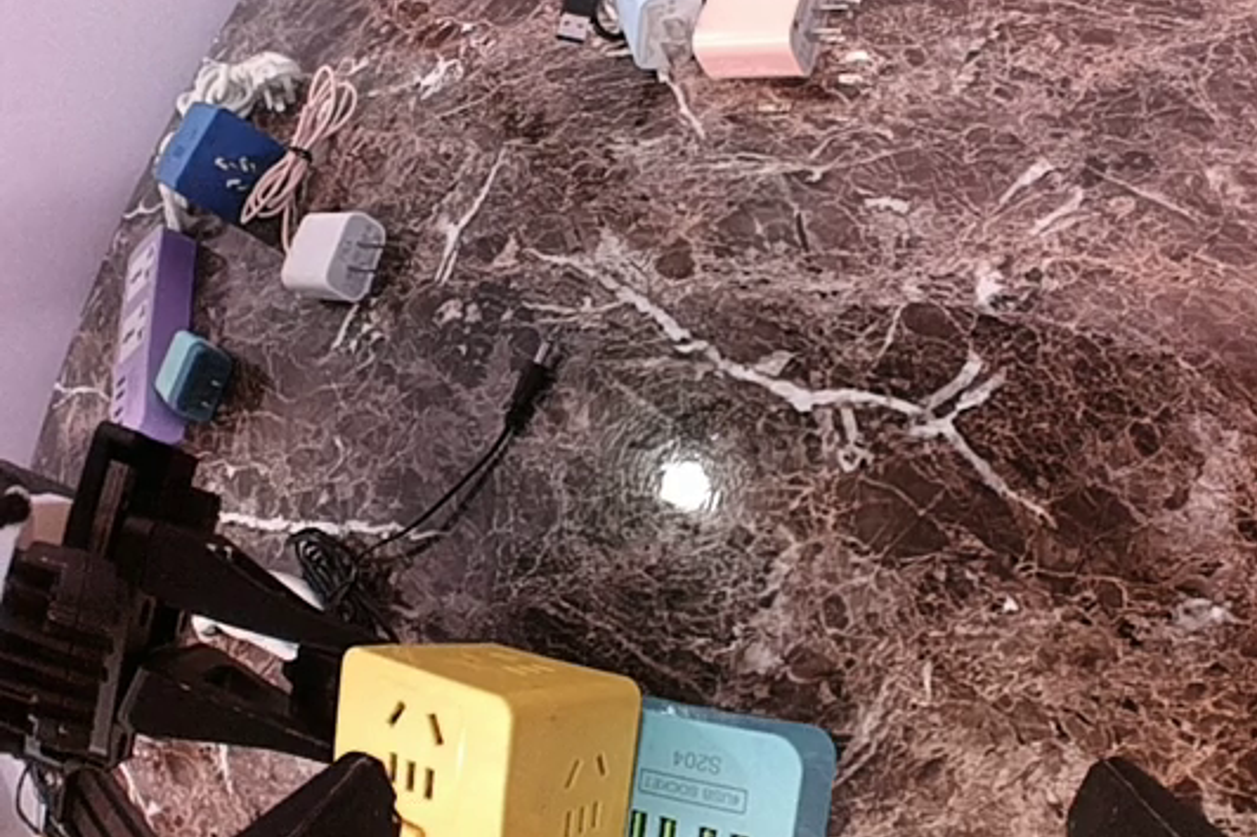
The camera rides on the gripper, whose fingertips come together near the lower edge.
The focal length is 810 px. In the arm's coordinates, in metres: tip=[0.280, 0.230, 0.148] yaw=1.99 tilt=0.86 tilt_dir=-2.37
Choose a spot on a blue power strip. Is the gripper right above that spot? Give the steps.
Blue power strip: pixel (733, 790)
Going straight down, the gripper lands at: (920, 736)
Gap right in the image: about -0.045 m
Gap up in the image: about -0.013 m
Image right, in the arm's axes = (cos(yaw), sin(yaw)) = (cos(1.99), sin(1.99)) = (-0.407, 0.913)
Image up, in the arm's axes = (-sin(yaw), cos(yaw)) = (-0.913, -0.407)
Move = gap right * image right + gap up * image up = -0.045 * (-0.407, 0.913) + (-0.013) * (-0.913, -0.407) = (0.030, -0.036) m
Goal = tip + move = (0.280, 0.230) + (0.030, -0.036) = (0.310, 0.194) m
Distance to move = sqrt(0.030^2 + (-0.036)^2) = 0.047 m
Lined up (within 0.02 m)? 0.047 >= 0.02, so no
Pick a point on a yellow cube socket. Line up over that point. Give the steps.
Yellow cube socket: pixel (506, 745)
Going straight down, the gripper lands at: (920, 736)
Gap right in the image: about -0.074 m
Gap up in the image: about 0.002 m
Image right, in the arm's axes = (cos(yaw), sin(yaw)) = (cos(1.99), sin(1.99)) = (-0.407, 0.913)
Image up, in the arm's axes = (-sin(yaw), cos(yaw)) = (-0.913, -0.407)
Move = gap right * image right + gap up * image up = -0.074 * (-0.407, 0.913) + 0.002 * (-0.913, -0.407) = (0.028, -0.068) m
Goal = tip + move = (0.280, 0.230) + (0.028, -0.068) = (0.308, 0.162) m
Distance to move = sqrt(0.028^2 + (-0.068)^2) = 0.074 m
Lined up before moving (within 0.02 m)? 0.074 >= 0.02, so no
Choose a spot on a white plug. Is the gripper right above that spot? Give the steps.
White plug: pixel (339, 247)
Going straight down, the gripper lands at: (920, 736)
Gap right in the image: about -0.248 m
Gap up in the image: about 0.206 m
Image right, in the arm's axes = (cos(yaw), sin(yaw)) = (cos(1.99), sin(1.99)) = (-0.407, 0.913)
Image up, in the arm's axes = (-sin(yaw), cos(yaw)) = (-0.913, -0.407)
Move = gap right * image right + gap up * image up = -0.248 * (-0.407, 0.913) + 0.206 * (-0.913, -0.407) = (-0.087, -0.310) m
Goal = tip + move = (0.280, 0.230) + (-0.087, -0.310) = (0.193, -0.080) m
Distance to move = sqrt((-0.087)^2 + (-0.310)^2) = 0.322 m
Lined up (within 0.02 m)? 0.322 >= 0.02, so no
